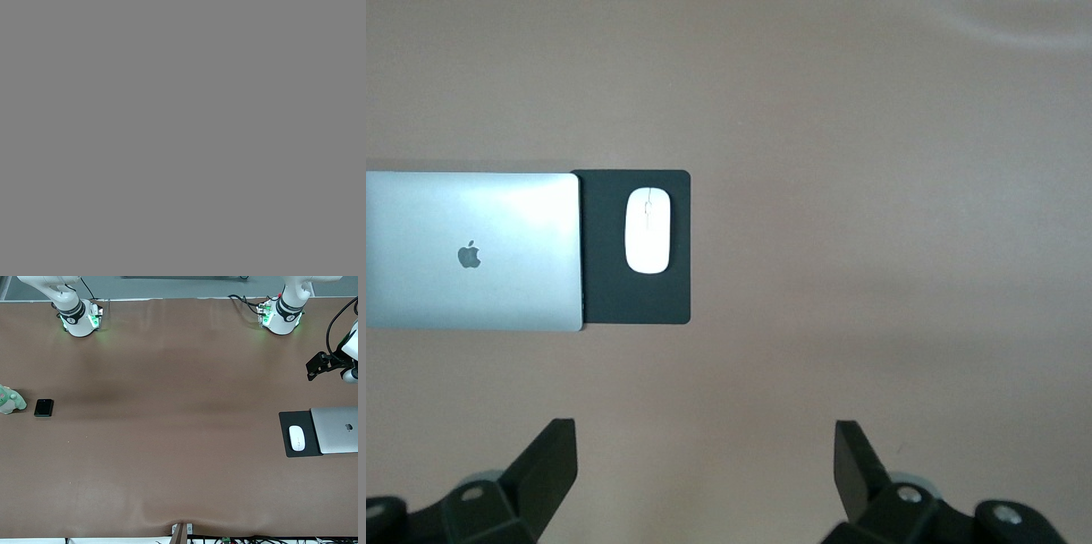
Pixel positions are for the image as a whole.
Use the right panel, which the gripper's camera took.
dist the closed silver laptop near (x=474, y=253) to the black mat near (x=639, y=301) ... 22.7 cm
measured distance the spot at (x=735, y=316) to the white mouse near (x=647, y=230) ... 16.4 cm
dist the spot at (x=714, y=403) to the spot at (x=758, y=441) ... 8.5 cm
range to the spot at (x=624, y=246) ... 59.1 cm
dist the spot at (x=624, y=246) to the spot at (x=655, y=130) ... 15.8 cm
